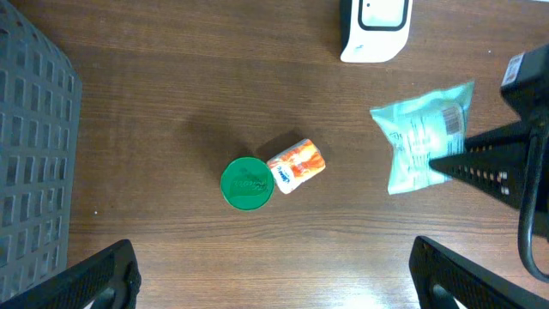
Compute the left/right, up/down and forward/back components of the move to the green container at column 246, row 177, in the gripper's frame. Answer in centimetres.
left: 3.5, then down: 10.2, then forward: 22.3
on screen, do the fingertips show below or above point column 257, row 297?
above
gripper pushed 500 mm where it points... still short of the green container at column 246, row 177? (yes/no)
no
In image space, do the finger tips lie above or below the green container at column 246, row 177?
below
